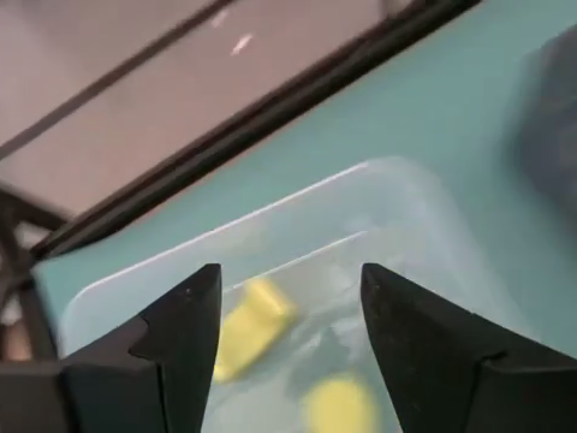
### please estimate depth for point (457, 348)
7 cm

### Could you tell me how far apart point (519, 213) and point (293, 131) really are?
16 cm

### What is the true 3D distance from point (244, 239) to point (51, 378)?
25 cm

### Which of point (244, 239) and point (208, 58) is the camera farther from?
point (208, 58)

### How far away from the viewer does point (293, 131) sit?
30 cm

### What's the length of the vector from point (433, 176) to point (457, 348)?
22 cm

